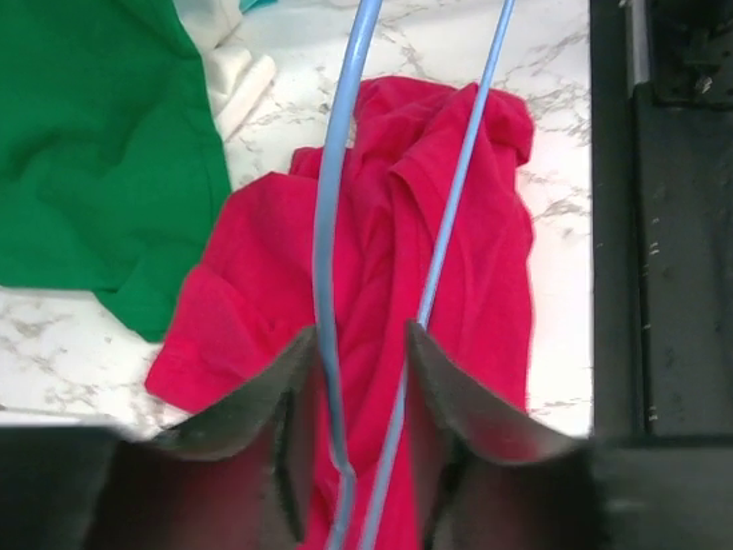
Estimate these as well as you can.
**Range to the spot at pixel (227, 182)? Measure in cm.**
44.4 centimetres.

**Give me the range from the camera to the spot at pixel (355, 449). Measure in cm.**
30.0 centimetres.

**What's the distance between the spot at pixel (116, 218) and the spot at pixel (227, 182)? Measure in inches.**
3.8 inches.

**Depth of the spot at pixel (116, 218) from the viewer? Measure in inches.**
17.2 inches.

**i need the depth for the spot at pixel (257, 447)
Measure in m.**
0.068 metres.

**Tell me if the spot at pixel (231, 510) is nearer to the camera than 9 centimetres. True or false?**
True.

